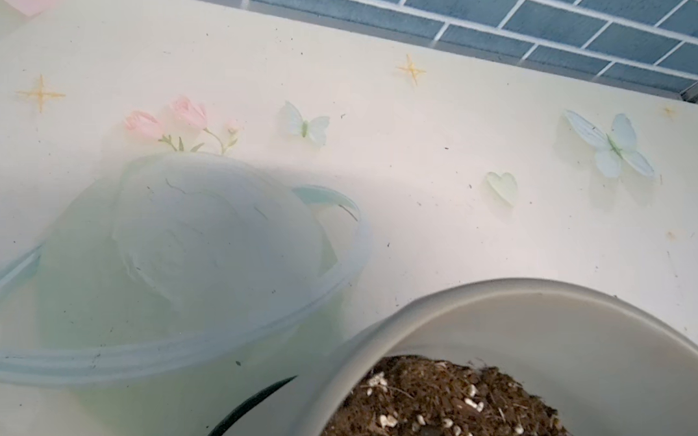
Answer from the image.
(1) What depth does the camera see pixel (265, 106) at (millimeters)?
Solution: 357 millimeters
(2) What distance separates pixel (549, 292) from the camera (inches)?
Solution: 5.1 inches
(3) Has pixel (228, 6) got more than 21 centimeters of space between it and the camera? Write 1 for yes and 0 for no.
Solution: 1
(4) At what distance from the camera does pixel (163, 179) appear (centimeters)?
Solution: 28.7 centimeters
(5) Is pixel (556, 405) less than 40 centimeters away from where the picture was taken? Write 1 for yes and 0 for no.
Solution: 1
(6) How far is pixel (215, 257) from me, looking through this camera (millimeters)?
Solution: 277 millimeters
